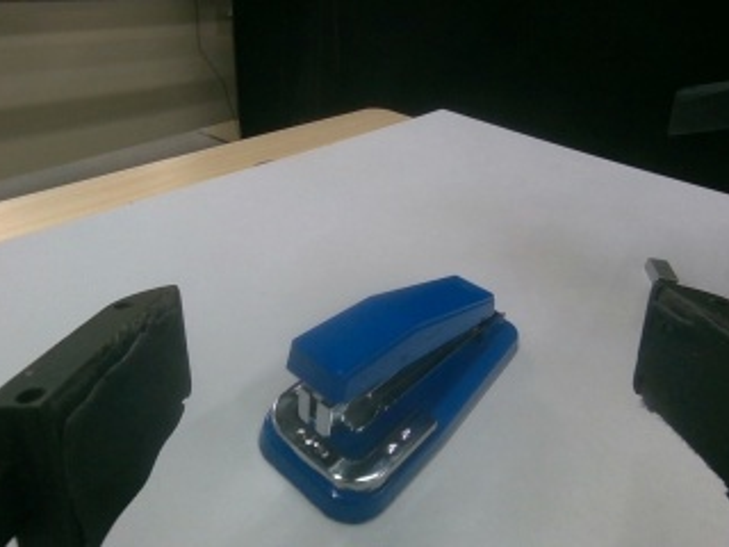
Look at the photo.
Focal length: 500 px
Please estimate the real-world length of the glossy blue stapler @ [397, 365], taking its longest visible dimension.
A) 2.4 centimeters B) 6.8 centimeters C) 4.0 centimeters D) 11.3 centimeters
D
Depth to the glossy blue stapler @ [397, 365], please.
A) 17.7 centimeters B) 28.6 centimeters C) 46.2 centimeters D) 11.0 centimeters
A
